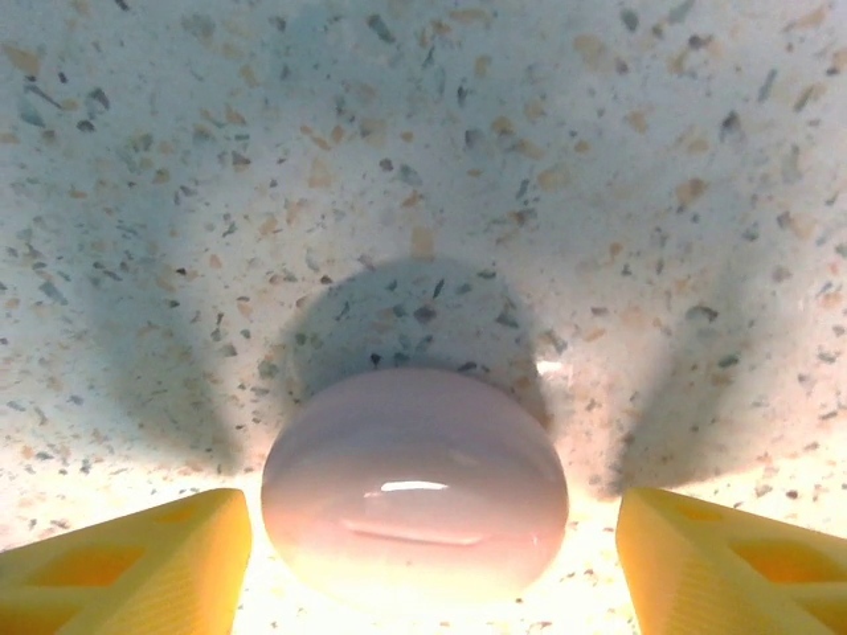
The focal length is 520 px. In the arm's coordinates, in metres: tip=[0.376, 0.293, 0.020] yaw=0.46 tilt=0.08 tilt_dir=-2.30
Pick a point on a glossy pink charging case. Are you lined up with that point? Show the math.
Glossy pink charging case: pixel (414, 484)
Spot straight below the gripper: (433, 515)
Gap right in the image ≈ -0.002 m
Gap up in the image ≈ 0.019 m
Image right, in the arm's axes = (cos(yaw), sin(yaw)) = (cos(0.46), sin(0.46)) = (0.896, 0.444)
Image up, in the arm's axes = (-sin(yaw), cos(yaw)) = (-0.444, 0.896)
Move = gap right × image right + gap up × image up = -0.002 × (0.896, 0.444) + 0.019 × (-0.444, 0.896) = (-0.010, 0.016) m
Target = tip + move = (0.376, 0.293) + (-0.010, 0.016) = (0.366, 0.309) m
Distance to move = √((-0.010)² + 0.016²) = 0.019 m
Lined up (within 0.02 m)? 0.019 < 0.02, so yes
